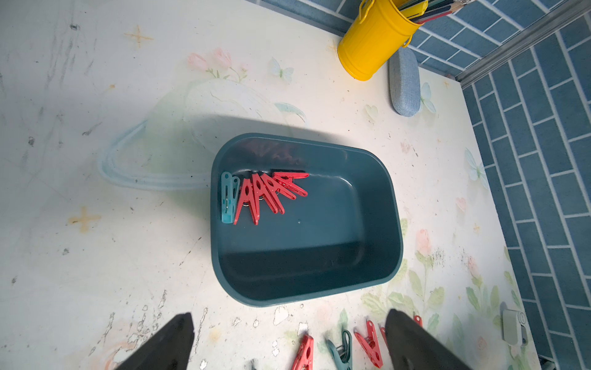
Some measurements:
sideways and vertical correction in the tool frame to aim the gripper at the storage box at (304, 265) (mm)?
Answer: 20 millimetres to the right and 119 millimetres down
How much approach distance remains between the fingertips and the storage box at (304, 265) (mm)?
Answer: 149 millimetres
